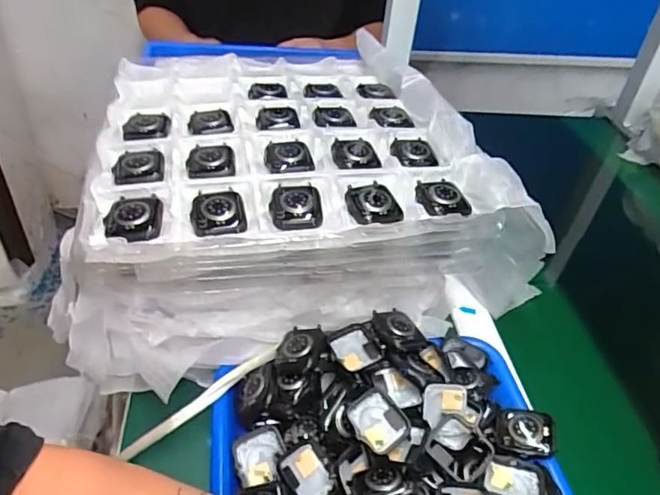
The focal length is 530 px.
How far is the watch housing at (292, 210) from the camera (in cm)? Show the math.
Edges: (269, 208), (321, 208)
Physical size: about 3.9 cm
Apparent size = 321 - 269 = 52 px
Depth = focal length * physical size / apparent size = 530 * 3.9 / 52 = 39.8 cm
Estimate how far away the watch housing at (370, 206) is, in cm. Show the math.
Edges: (347, 207), (401, 207)
Physical size: about 4.2 cm
Apparent size = 401 - 347 = 54 px
Depth = focal length * physical size / apparent size = 530 * 4.2 / 54 = 41.2 cm
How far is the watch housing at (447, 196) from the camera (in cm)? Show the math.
Edges: (416, 200), (467, 200)
Physical size: about 4.0 cm
Apparent size = 467 - 416 = 51 px
Depth = focal length * physical size / apparent size = 530 * 4.0 / 51 = 41.6 cm
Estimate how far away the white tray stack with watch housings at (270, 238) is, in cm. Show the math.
Edges: (47, 324), (540, 206)
Physical size: about 50.5 cm
Apparent size = sqrt((540 - 47)^2 + (324 - 206)^2) = 507 px
Depth = focal length * physical size / apparent size = 530 * 50.5 / 507 = 52.8 cm
